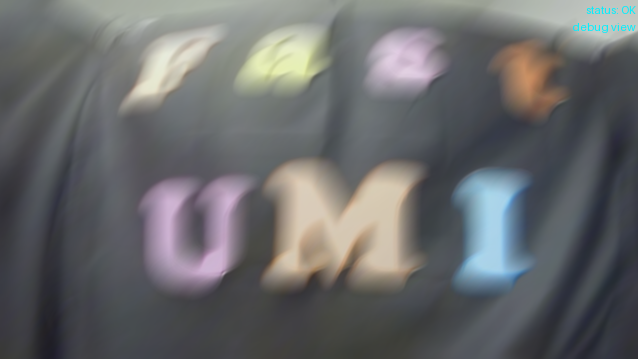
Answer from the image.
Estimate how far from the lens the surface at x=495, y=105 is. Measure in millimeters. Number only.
1038
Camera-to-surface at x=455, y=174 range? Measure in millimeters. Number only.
973
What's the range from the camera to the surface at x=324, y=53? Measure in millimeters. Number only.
1160
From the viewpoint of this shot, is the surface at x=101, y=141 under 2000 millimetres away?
yes
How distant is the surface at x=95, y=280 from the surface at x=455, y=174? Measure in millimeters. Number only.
1142
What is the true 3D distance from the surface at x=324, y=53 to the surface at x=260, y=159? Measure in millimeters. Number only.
463
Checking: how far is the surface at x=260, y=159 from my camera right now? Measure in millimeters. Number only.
1051
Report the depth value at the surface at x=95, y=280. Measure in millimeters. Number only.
988
